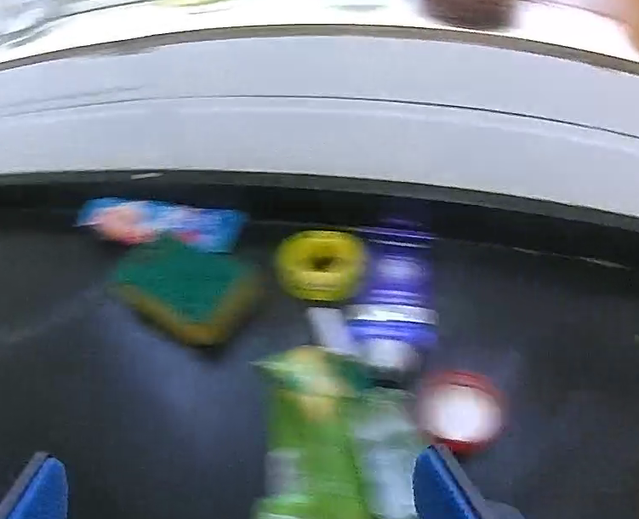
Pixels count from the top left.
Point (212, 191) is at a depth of 43.8 centimeters.
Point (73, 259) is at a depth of 43.8 centimeters.
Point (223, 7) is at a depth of 35.9 centimeters.
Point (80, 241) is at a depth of 45.3 centimeters.
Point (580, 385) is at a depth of 32.3 centimeters.
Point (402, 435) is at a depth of 28.9 centimeters.
